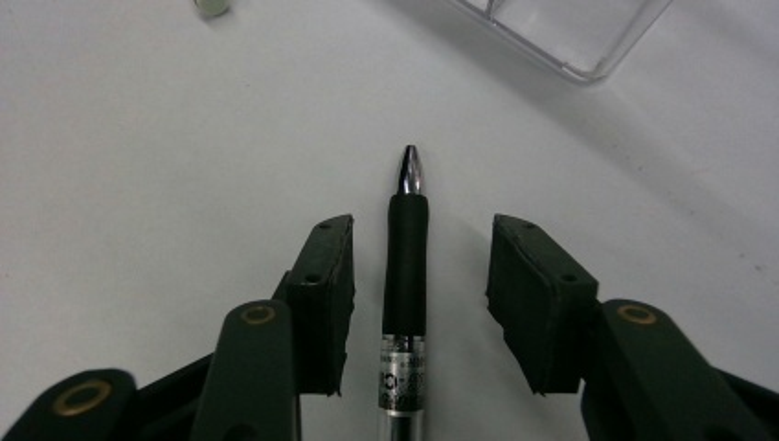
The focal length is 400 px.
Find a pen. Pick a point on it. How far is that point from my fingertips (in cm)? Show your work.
Where the fingertips would meet: at (420, 243), depth ≈ 11.2 cm
Pen: at (401, 372), depth ≈ 10.2 cm
Forward = object depth − fingertip depth = 10.2 − 11.2 = -1.0 cm
Right of the fingertips ≈ -0.6 cm
Down from the fingertips ≈ 3.2 cm
Distance = √(forward² + right² + down²) = √((-1.0)² + (-0.6)² + 3.2²) = 3.4 cm
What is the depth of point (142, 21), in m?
0.141
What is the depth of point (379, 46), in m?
0.135
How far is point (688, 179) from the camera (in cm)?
12.0
